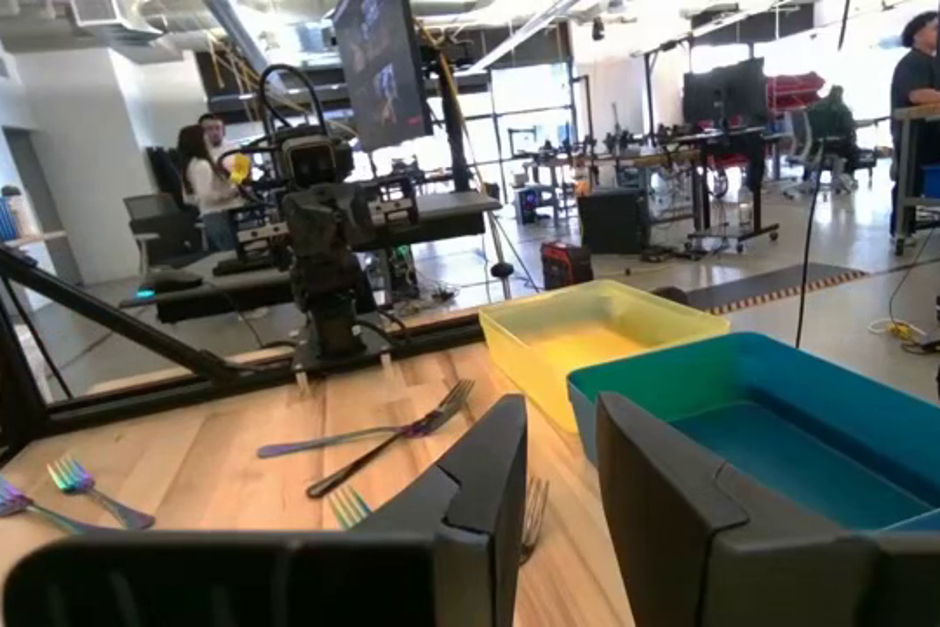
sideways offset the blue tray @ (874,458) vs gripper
24.2 centimetres right, more or less.

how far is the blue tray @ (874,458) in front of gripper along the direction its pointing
I'd say 23.7 centimetres.

